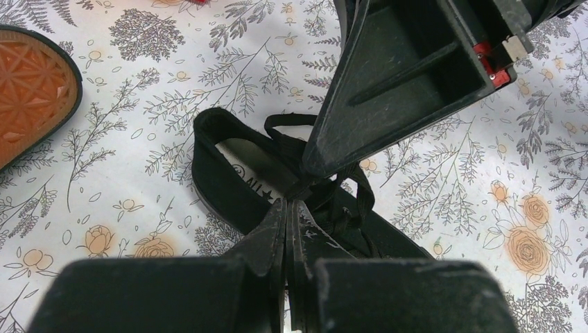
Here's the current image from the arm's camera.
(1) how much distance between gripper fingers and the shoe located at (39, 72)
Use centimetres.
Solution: 18.4 centimetres.
